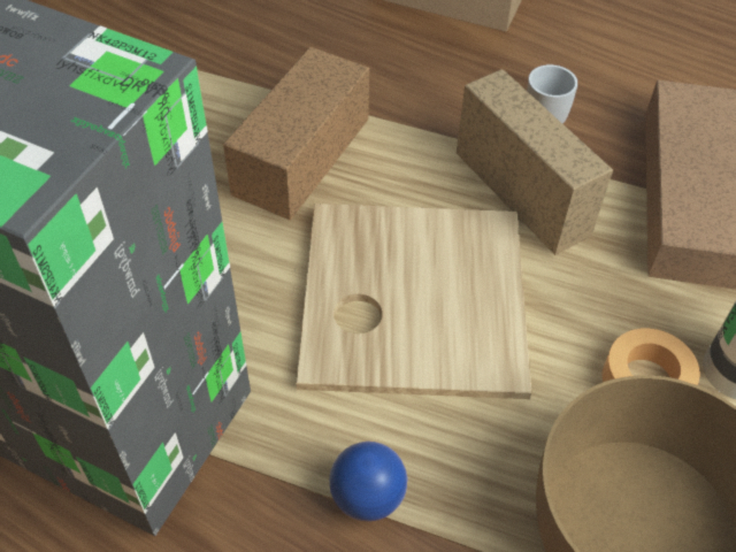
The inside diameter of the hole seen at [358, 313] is 3.1 centimeters.
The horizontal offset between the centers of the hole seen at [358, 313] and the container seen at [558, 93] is 24.7 centimeters.
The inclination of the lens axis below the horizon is 52°.
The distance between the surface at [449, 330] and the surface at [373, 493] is 13.6 centimeters.
